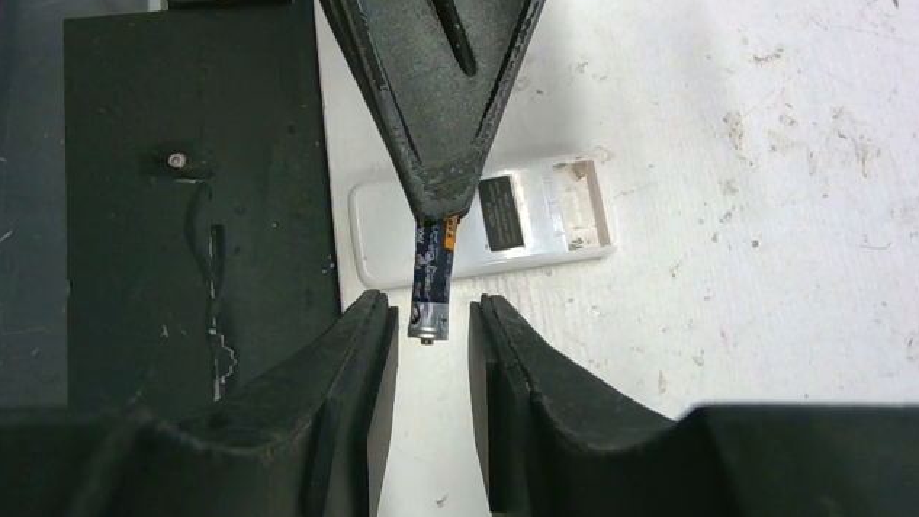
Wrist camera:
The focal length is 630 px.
<question>The dark label at 497,202: how far in front of the fingers, along the direction the hand points? Answer in centimeters. Number only.</question>
<answer>13.1</answer>
<question>Relative to where the hand is now, is the dark label at 497,202 left or right?</question>
<answer>right</answer>
<question>What is the depth gap between the gripper fingertips and the slim dark battery at 433,231, along the approach direction only? Answer in centimeters. Number only.</question>
<answer>1.5</answer>
